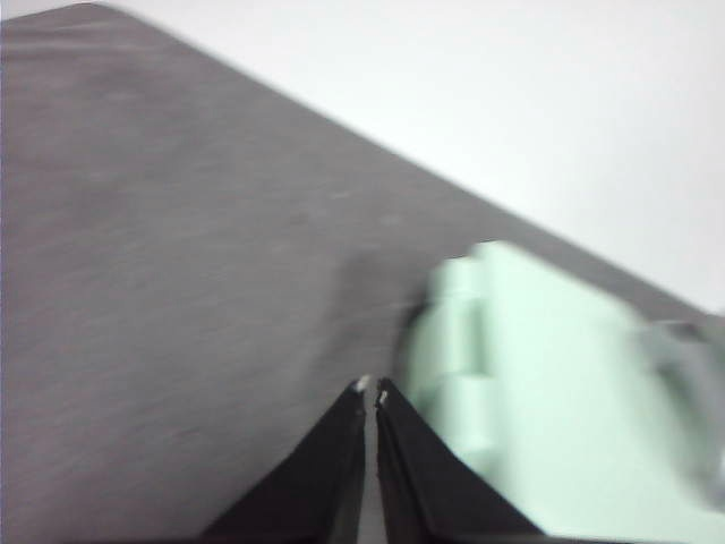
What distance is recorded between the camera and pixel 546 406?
293 mm

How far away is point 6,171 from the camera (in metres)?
0.362

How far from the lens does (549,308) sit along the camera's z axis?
15.12 inches

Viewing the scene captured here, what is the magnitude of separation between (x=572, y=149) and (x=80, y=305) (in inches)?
24.34

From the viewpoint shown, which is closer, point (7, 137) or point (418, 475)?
point (418, 475)

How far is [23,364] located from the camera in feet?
0.878

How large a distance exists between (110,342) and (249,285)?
11.2 centimetres

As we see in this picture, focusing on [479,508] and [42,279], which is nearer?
[479,508]

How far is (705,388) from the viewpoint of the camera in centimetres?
32.4

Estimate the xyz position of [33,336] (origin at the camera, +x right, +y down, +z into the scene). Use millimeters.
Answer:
(-184, 35, 282)

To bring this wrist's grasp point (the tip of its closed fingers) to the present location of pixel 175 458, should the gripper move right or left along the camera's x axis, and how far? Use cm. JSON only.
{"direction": "left", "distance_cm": 10.3}

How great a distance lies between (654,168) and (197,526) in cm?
70.1

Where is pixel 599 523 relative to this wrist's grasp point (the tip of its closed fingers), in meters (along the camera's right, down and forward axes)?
(0.108, 0.090, 0.123)

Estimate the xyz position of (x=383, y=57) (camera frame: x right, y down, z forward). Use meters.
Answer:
(0.015, -0.272, 0.652)

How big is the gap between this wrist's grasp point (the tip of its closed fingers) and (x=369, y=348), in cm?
27.7

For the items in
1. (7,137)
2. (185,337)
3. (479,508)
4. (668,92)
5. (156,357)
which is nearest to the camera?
(479,508)

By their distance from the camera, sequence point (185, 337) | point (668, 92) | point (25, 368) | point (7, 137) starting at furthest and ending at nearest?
point (668, 92) > point (7, 137) > point (185, 337) > point (25, 368)

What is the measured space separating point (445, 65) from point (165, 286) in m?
0.466

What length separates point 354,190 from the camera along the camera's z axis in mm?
582

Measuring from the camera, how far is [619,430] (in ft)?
1.009

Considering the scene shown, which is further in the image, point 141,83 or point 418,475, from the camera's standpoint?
point 141,83

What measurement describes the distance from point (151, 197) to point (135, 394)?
0.186 meters

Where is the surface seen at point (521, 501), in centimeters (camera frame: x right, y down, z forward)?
(6.9, 10.6, 23.8)

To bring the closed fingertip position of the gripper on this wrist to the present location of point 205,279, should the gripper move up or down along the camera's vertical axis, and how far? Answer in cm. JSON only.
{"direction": "up", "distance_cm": 2.5}

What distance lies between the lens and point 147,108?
513mm

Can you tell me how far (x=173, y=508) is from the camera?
0.251m

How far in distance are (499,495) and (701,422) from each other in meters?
0.308
